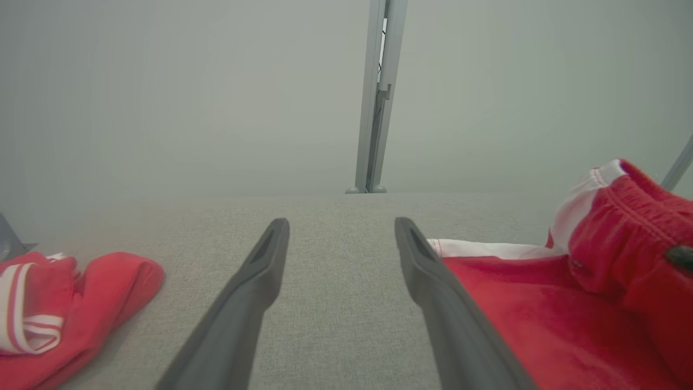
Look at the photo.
Operator: How far is the surface at (305, 345) from me, looking through this camera in inches? Answer in JSON.
Robot: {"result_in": 7.7}
Operator: Give the depth of the surface at (361, 208) relative to the camera. In inches, please. Answer in JSON.
Robot: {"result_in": 15.1}
Operator: Estimate the camera's range to the surface at (308, 287). In inches, please. Answer in JSON.
Robot: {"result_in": 9.6}
Operator: Tell me the distance between the camera and the surface at (208, 32). In inches, please. Answer in JSON.
Robot: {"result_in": 20.1}
Operator: Range to the surface at (161, 257) in inches? Answer in JSON.
Robot: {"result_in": 10.8}
